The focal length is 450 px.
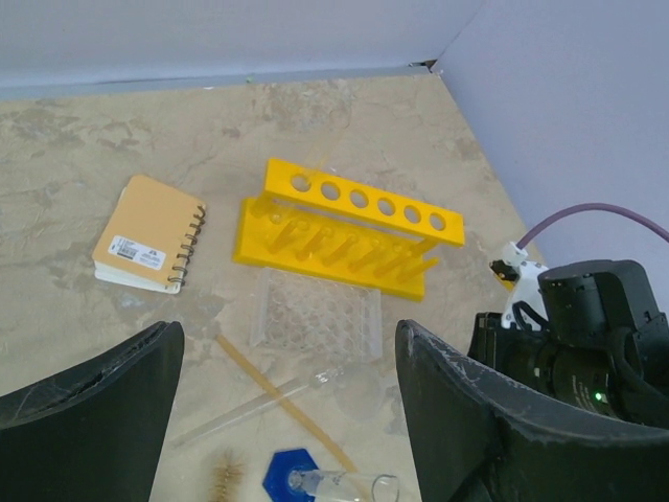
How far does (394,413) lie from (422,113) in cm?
45.4

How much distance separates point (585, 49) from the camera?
60.1cm

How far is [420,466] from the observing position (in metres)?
0.12

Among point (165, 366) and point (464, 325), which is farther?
point (464, 325)

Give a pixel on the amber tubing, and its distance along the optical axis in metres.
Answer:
(279,398), 0.437 metres

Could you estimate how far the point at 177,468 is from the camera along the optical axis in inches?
14.78

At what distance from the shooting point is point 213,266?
0.46 m

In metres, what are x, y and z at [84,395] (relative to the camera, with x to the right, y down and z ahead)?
(-0.047, 0.027, 0.081)

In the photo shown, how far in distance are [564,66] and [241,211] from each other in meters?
0.48

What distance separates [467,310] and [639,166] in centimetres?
28.0

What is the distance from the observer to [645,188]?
58.3cm

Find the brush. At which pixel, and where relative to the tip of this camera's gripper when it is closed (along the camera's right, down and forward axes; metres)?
[228, 476], offset (-0.079, 0.174, 0.243)

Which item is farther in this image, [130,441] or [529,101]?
[529,101]

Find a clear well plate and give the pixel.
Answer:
(318, 314)

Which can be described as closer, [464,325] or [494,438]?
[494,438]

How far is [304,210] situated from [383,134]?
0.22 m

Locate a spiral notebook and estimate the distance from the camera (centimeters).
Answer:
(148, 232), 43.1 centimeters

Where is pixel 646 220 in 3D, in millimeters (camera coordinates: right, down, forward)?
(395, -39, 587)

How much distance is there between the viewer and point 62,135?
0.45 metres

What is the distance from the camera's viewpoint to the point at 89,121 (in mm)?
465

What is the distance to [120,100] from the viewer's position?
1.609 ft
